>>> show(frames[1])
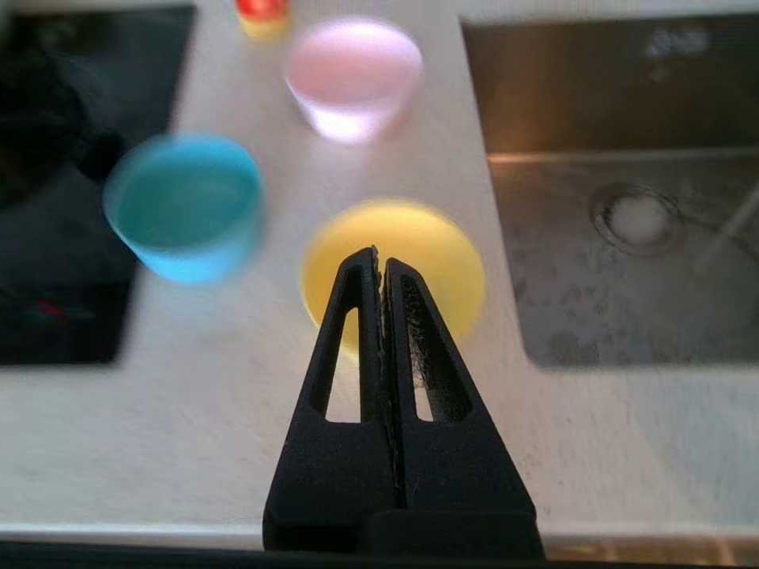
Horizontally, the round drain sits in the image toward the right.
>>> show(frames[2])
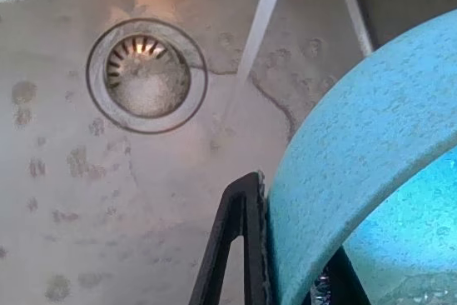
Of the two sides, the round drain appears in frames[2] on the left.
